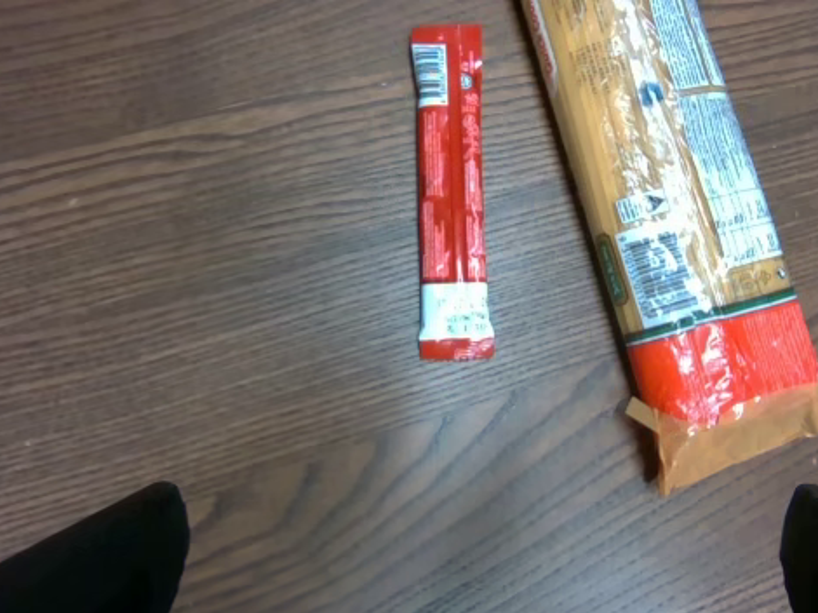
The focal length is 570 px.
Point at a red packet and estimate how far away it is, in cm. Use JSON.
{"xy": [458, 333], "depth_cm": 25.0}
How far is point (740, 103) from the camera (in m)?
0.294
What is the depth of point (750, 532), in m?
0.268
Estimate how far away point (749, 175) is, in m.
0.255
